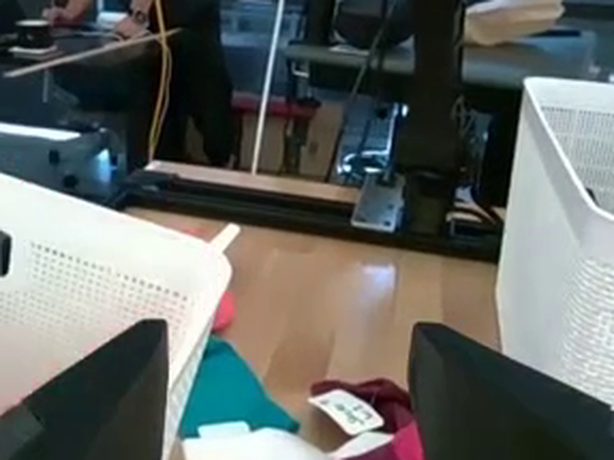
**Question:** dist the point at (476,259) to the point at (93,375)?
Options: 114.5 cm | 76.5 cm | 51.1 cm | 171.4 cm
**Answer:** 76.5 cm

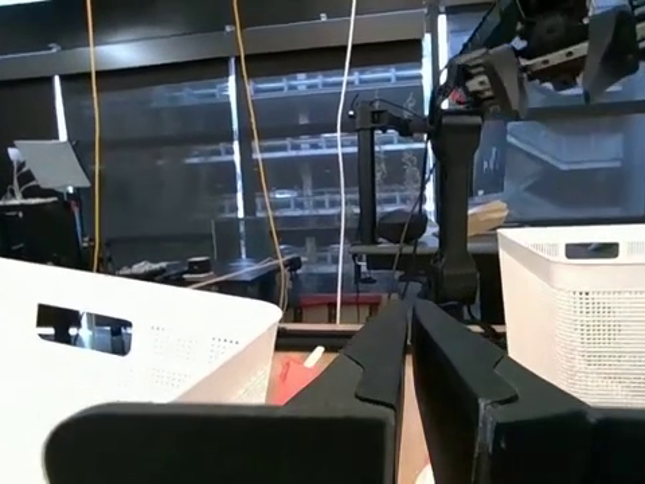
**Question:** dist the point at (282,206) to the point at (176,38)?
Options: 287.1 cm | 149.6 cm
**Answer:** 149.6 cm

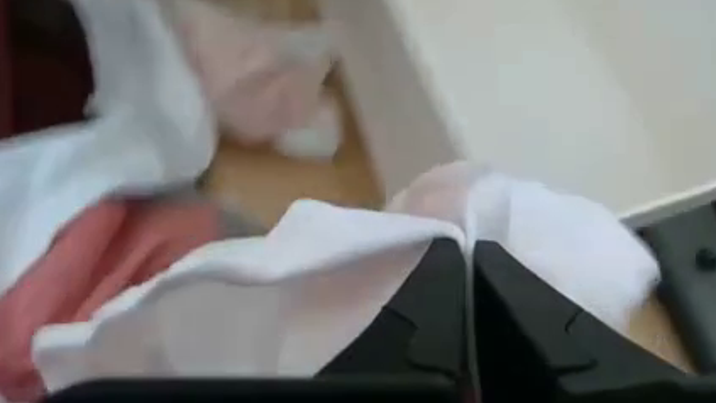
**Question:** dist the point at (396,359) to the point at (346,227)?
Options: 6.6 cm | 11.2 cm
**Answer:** 6.6 cm

